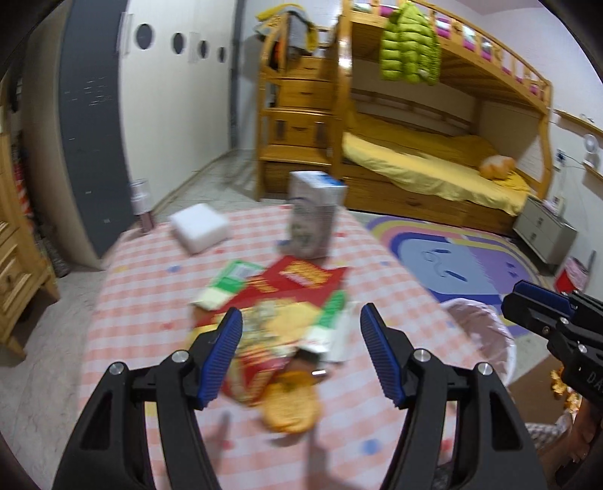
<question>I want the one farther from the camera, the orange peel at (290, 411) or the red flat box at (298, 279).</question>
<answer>The red flat box</answer>
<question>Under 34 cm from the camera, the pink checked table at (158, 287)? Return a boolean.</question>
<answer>True</answer>
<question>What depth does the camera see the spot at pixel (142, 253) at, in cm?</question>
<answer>Around 30.6 cm</answer>
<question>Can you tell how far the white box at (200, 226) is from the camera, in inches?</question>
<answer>Around 12.6 in</answer>
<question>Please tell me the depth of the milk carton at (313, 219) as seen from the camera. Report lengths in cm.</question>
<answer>Around 28.9 cm</answer>
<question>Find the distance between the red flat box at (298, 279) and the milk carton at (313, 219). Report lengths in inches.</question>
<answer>Around 3.3 in</answer>
